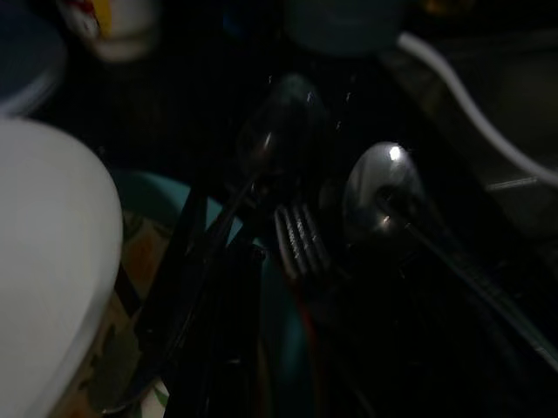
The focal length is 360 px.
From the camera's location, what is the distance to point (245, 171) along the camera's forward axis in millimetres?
181

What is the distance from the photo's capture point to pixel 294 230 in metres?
0.139

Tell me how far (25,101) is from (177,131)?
0.311 ft

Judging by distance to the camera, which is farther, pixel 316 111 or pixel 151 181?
pixel 316 111

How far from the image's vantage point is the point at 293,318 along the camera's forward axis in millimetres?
117

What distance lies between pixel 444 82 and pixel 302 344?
31.6cm

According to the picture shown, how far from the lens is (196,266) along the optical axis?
0.341ft

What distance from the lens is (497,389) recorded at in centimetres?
6.6

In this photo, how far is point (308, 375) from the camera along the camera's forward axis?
4.08 inches

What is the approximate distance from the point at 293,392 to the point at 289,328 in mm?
19

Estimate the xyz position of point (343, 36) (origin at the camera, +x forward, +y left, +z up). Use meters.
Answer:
(0.279, -0.048, 0.135)

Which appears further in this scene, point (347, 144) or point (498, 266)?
point (347, 144)

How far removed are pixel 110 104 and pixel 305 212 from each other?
0.168m

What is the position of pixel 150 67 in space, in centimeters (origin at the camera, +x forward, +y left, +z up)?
(26.2, 9.8, 10.4)

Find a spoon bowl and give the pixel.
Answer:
[381,186]

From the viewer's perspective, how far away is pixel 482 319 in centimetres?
7.7

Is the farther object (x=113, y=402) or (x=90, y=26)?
(x=90, y=26)

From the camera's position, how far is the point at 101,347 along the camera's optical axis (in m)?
0.097
